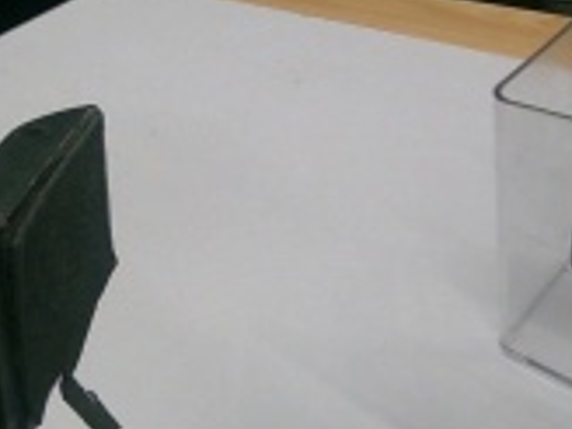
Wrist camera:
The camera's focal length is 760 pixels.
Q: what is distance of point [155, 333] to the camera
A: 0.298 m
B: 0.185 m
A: A
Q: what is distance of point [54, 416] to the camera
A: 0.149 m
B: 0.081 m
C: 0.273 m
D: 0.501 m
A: C
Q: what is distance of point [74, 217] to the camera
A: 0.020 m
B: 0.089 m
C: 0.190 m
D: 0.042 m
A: B
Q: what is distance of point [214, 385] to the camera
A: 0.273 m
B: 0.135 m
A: A
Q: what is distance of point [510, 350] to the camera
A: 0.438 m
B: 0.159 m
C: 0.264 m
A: C
